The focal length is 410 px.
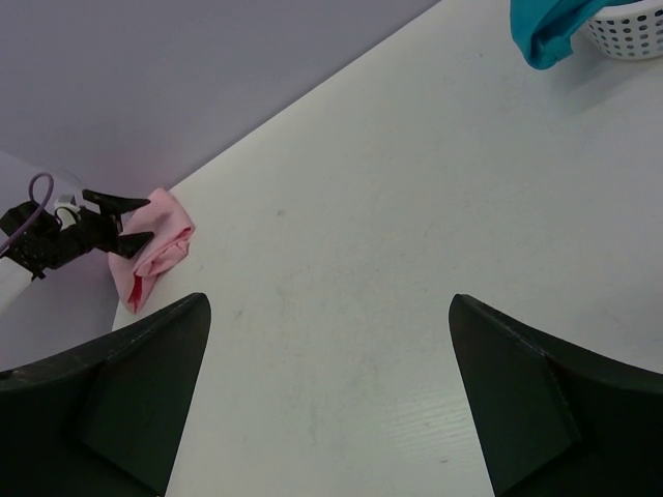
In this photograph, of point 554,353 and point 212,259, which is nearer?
point 554,353

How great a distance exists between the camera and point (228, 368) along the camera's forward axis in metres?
0.579

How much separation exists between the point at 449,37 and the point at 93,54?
591 mm

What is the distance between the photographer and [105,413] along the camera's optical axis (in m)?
0.083

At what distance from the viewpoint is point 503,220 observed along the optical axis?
16.39 inches

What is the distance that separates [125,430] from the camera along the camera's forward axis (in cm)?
9.1

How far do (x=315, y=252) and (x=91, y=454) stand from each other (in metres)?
0.492

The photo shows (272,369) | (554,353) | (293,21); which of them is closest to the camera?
(554,353)

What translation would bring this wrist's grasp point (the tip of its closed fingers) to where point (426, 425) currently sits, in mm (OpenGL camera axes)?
(93, -147, -228)

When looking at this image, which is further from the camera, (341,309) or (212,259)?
(212,259)

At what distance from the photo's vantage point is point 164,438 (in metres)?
0.111

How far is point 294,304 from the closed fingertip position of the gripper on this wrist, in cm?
40.7

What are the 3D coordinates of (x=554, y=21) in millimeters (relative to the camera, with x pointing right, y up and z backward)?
(207, 207, -370)

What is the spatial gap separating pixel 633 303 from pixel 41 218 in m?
0.822

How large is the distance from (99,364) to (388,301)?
1.299 ft

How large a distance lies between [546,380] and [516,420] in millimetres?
20

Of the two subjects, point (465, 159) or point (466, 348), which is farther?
point (465, 159)

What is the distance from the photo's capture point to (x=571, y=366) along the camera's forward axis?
0.259 feet

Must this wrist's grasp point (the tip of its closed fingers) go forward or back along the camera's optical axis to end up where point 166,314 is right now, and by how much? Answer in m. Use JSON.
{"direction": "back", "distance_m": 0.029}

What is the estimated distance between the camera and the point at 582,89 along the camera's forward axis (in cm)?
42.3

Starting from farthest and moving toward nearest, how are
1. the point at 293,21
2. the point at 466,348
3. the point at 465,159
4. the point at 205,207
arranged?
the point at 205,207, the point at 293,21, the point at 465,159, the point at 466,348

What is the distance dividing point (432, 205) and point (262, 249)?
0.941 ft

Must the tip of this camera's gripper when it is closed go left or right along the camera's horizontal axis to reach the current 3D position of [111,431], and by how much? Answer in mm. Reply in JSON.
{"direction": "left", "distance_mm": 43}

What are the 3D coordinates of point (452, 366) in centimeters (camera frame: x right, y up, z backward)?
(11.6, -11.3, -38.6)

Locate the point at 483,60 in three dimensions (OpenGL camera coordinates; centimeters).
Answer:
(20.1, 24.4, -52.8)

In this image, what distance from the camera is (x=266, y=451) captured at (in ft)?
1.561

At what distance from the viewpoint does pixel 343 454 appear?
0.416m
